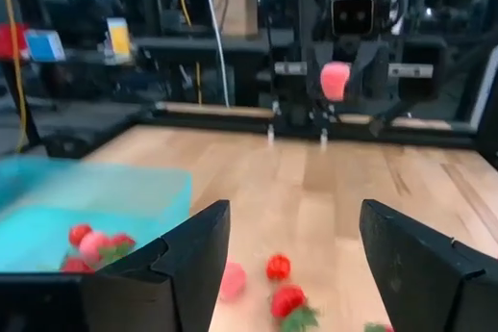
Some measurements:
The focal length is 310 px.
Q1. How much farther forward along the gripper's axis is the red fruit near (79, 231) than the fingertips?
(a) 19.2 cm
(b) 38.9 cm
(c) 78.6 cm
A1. (a)

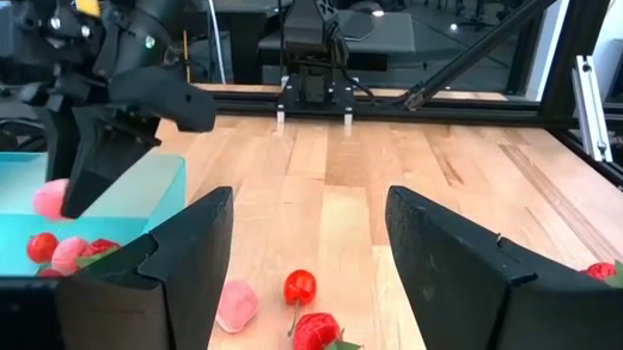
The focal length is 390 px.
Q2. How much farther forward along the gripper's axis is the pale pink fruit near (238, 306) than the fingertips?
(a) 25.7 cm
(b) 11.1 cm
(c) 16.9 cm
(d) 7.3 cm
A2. (b)

